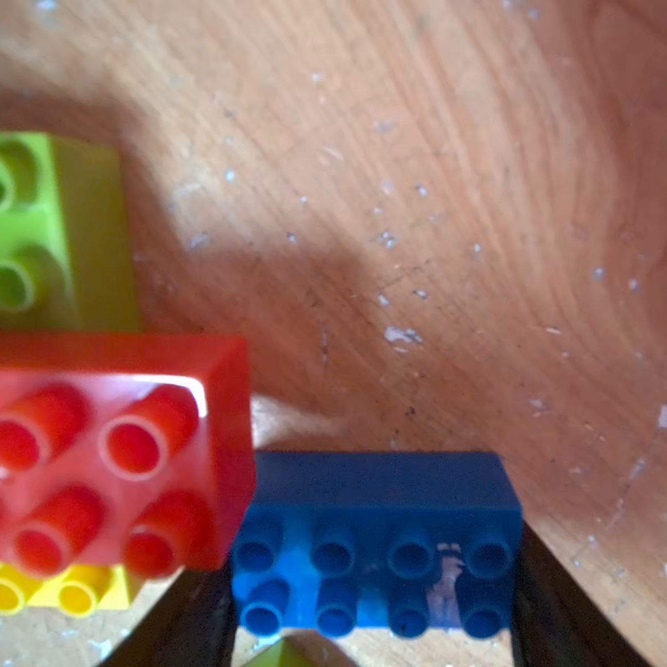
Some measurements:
Suppose the robot picks up the blue brick located at (374, 543), then the red brick located at (43, 456). Which way does its hand move between the picks, left or right?
Answer: Left.
If the red brick located at (43, 456) slid straight toward the gripper, which way would it move across this image, right or left?
Answer: Right.
Would the camera flash's light be weaker by the time it reached the blue brick located at (374, 543) than at the red brick located at (43, 456)?
Answer: Yes.
